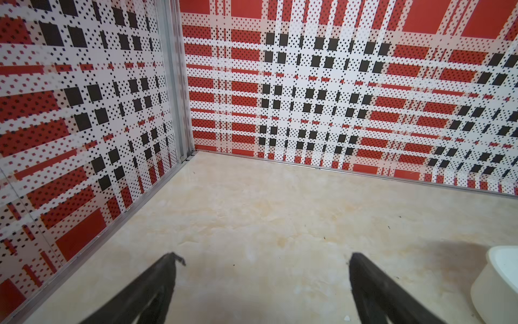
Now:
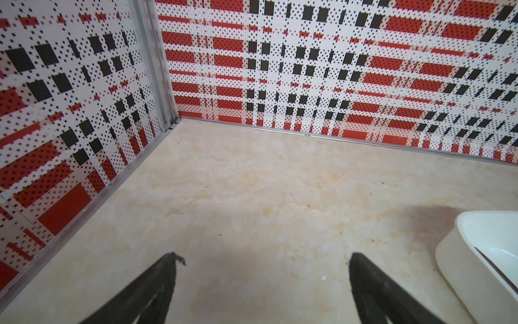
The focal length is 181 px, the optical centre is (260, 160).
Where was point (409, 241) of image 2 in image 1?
[439, 280]
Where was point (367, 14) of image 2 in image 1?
[368, 62]
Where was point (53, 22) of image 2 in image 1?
[104, 68]
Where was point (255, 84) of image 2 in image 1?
[268, 120]
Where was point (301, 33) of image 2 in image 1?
[310, 77]
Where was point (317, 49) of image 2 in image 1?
[325, 91]
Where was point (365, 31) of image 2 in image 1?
[368, 75]
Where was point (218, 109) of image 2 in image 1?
[232, 143]
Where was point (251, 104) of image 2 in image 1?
[263, 139]
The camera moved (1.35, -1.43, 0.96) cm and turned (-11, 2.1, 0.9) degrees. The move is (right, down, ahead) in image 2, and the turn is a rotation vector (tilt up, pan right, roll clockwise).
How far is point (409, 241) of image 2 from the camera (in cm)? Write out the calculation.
Match in image 1: (439, 280)
Lens distortion: small, but non-square pixels can throw off triangulation
Depth by eye ≈ 27.9 cm
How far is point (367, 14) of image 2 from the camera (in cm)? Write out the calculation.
Match in image 1: (368, 62)
Lens distortion: small, but non-square pixels can throw off triangulation
Depth by eye ≈ 37.0 cm
